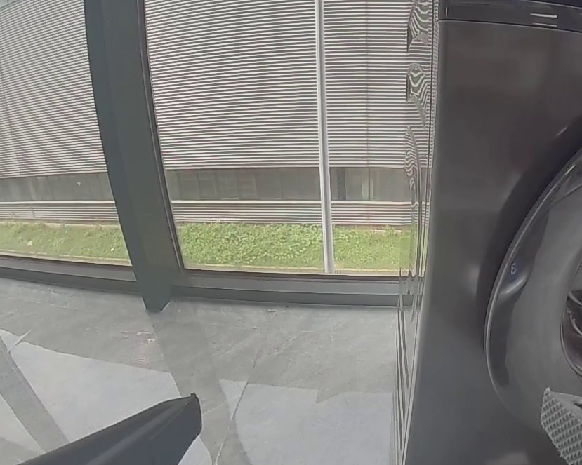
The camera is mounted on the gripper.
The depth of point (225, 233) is 1.14 m.
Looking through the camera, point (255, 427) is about 0.73 m away.
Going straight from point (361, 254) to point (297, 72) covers 0.54 m.
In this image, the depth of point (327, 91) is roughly 0.89 m.
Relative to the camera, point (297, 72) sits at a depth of 0.88 m.
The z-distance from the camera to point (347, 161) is 0.95 m.
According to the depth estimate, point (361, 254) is 1.06 m from the camera.
